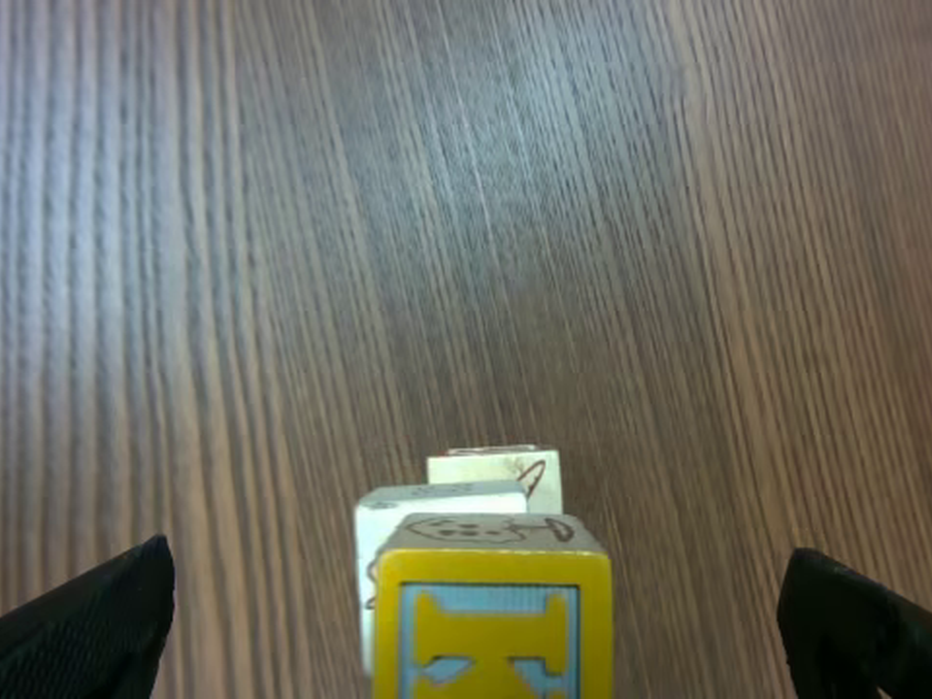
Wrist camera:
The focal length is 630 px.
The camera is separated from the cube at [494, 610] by 7.8 cm.
